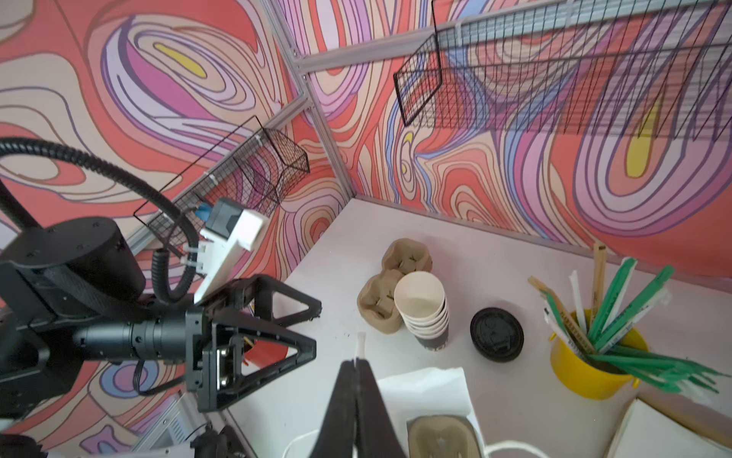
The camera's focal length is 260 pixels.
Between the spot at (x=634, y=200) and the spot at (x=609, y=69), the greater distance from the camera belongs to the spot at (x=634, y=200).
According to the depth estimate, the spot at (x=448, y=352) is 54.4 cm from the camera.
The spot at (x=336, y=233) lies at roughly 91.3 cm from the camera.
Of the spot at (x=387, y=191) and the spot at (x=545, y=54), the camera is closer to the spot at (x=545, y=54).
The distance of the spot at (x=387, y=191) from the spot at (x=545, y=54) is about 54.4 cm.
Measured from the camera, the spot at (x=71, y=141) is 46.6 cm away.
